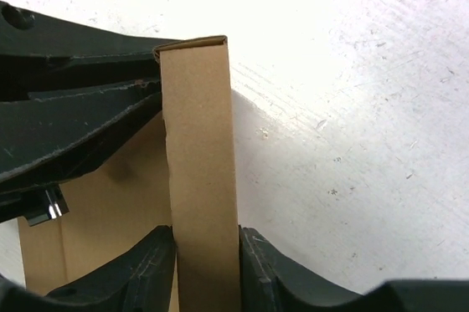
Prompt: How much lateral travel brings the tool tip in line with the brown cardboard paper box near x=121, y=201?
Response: 4.9 cm left

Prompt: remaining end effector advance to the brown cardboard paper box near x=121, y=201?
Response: 3.9 cm

